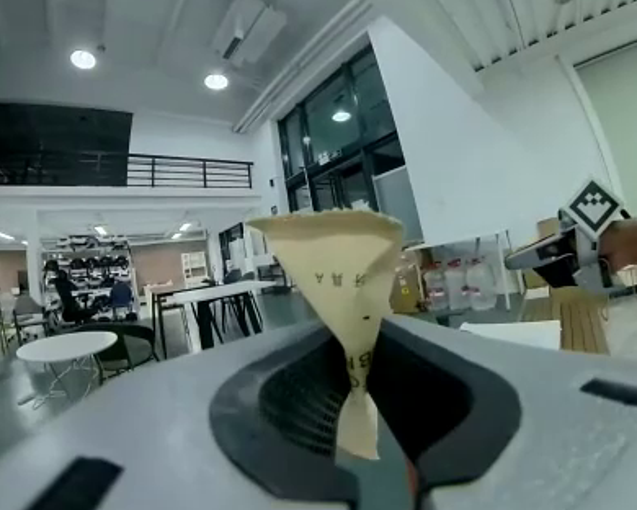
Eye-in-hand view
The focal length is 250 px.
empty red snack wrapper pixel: not in view
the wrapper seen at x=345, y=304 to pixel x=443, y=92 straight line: 3.66 m
